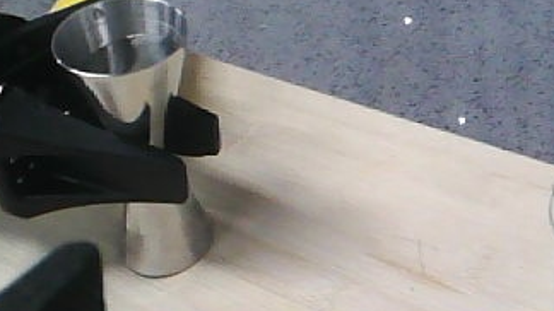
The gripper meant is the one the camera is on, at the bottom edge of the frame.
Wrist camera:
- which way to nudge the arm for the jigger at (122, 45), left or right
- Should be left.
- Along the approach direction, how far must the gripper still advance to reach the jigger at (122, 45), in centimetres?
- Roughly 20.1 cm.
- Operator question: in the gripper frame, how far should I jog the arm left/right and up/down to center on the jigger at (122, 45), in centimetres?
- It's 9.9 cm left and 3.1 cm down.
